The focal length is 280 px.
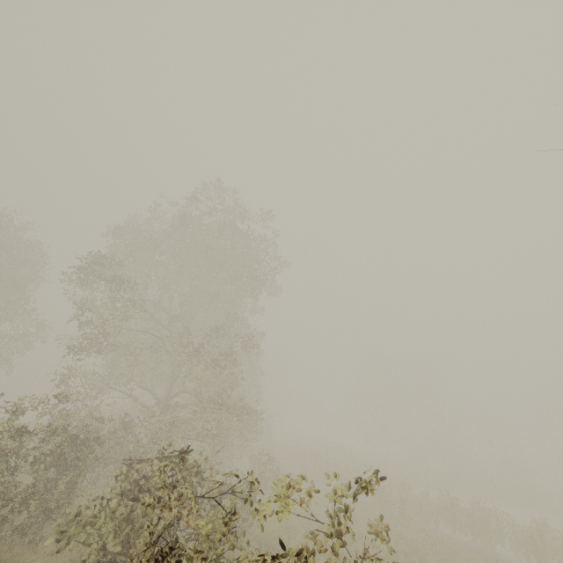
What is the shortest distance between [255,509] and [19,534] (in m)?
10.7

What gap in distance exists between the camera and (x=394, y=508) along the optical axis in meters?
17.9

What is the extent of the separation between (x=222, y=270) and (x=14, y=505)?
498 inches

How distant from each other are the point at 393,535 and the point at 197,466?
11379mm

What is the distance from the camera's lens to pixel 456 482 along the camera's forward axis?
2695cm

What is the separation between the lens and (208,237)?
18953mm

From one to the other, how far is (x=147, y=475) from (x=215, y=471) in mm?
1818

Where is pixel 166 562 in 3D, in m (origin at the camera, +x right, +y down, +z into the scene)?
(-1.10, 2.70, 2.70)

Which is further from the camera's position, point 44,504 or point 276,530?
point 276,530

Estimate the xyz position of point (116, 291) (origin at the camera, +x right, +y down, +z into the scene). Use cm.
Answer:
(-780, 48, 1330)

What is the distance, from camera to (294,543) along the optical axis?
33.4 feet

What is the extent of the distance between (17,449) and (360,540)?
12994mm

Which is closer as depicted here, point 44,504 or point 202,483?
point 202,483

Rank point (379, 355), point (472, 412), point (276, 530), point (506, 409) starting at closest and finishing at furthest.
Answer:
point (276, 530) < point (472, 412) < point (379, 355) < point (506, 409)

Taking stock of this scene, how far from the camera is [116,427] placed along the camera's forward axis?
13.4 metres

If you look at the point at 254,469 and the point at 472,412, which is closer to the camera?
the point at 254,469

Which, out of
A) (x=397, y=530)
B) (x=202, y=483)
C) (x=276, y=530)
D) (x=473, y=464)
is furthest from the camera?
(x=473, y=464)

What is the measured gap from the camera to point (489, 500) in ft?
88.6

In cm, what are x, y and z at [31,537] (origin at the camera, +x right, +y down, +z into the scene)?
(-704, 719, 792)
